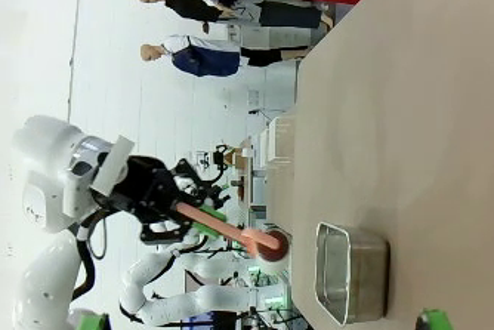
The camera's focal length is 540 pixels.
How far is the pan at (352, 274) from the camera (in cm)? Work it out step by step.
Physical span ≈ 12.0 cm
Opposite edges: (350, 323), (354, 229)
Apparent span = √((354 − 350)² + (323 − 229)²) = 94 px
Depth = focal length × physical span / apparent span = 540 × 12.0 / 94 = 68.9 cm
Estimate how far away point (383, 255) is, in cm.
65.8
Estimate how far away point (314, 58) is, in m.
1.125
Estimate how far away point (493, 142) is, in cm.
43.3
